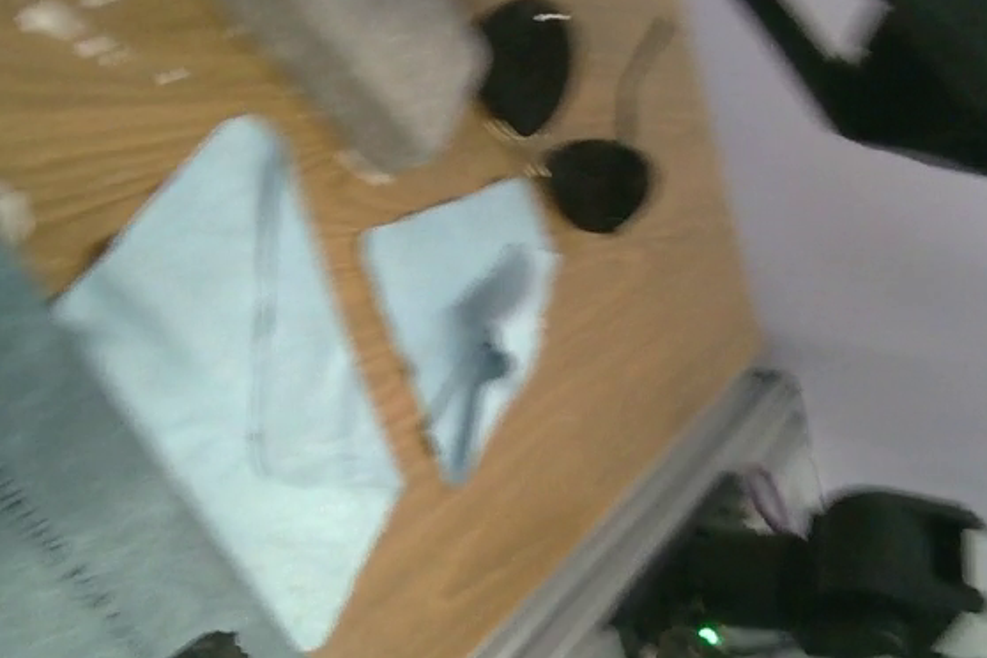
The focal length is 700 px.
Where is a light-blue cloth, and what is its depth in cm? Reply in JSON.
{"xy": [207, 326], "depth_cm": 22.1}
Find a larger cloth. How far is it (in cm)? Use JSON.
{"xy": [50, 570], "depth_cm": 14.9}
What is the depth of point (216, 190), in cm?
22.8
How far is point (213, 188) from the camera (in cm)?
22.7
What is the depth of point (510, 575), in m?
0.326
